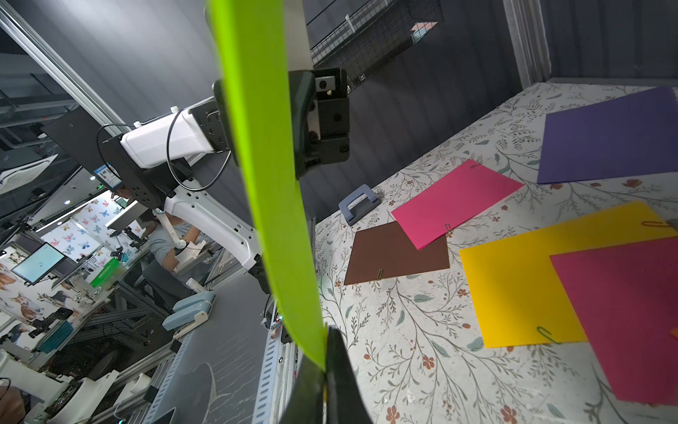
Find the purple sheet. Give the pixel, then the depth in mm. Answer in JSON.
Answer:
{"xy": [609, 140], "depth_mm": 373}

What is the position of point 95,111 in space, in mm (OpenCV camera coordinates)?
(-613, -237, 623)

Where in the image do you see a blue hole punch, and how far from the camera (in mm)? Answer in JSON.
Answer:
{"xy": [360, 202], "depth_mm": 659}

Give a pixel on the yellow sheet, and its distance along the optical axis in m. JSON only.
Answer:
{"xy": [521, 286], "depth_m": 0.302}

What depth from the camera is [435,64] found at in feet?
2.072

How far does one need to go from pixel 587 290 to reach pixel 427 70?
571 mm

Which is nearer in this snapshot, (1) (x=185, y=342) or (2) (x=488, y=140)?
(2) (x=488, y=140)

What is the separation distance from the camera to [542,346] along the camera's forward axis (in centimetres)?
25.2

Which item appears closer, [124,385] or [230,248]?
[230,248]

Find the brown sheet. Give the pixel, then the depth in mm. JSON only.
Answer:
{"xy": [396, 256], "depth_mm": 465}

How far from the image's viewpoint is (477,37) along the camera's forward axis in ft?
1.993

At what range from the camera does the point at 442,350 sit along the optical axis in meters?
0.304

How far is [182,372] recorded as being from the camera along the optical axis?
612 mm

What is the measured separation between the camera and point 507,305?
296mm

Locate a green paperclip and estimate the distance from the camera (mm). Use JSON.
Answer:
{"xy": [544, 332], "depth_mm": 259}

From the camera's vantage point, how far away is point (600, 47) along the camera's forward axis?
47.4 centimetres

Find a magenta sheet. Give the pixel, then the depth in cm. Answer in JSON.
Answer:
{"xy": [455, 202], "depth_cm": 47.4}

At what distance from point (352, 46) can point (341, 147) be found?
508 millimetres

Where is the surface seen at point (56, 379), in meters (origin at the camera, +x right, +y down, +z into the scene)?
(-0.804, 0.472, 0.700)

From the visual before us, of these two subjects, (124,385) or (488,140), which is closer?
(488,140)

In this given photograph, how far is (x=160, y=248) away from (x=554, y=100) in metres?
1.822

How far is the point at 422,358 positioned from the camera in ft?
1.025

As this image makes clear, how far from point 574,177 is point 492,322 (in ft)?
0.845
